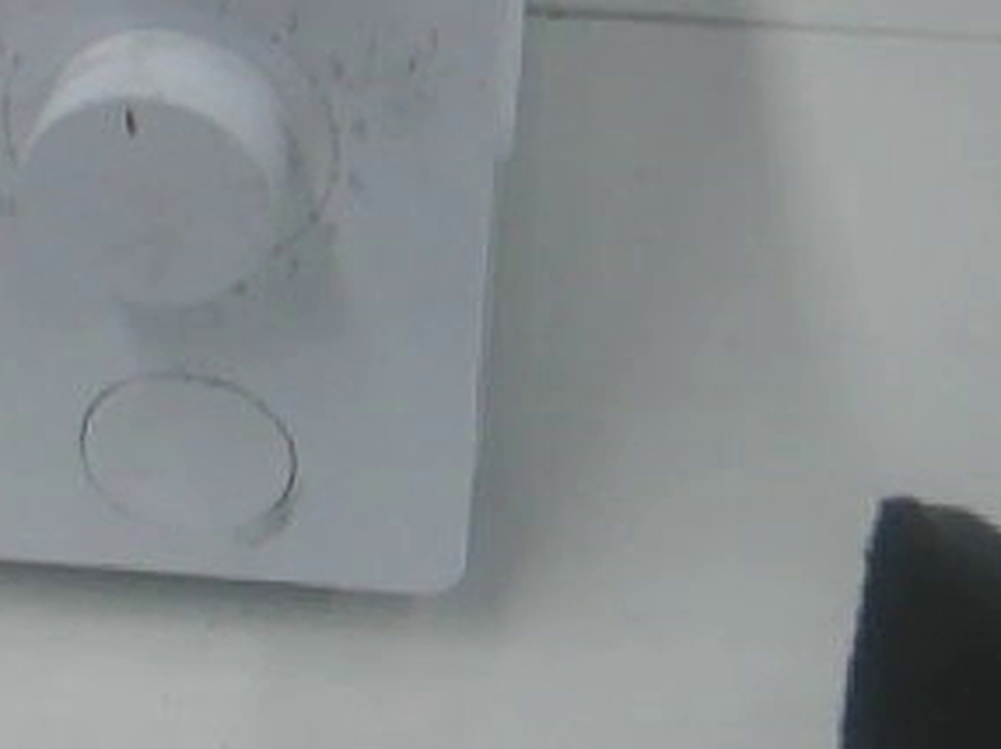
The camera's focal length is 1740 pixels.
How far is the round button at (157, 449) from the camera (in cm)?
28.9
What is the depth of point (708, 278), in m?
0.407
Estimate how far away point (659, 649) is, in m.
0.313
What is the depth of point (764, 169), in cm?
44.7
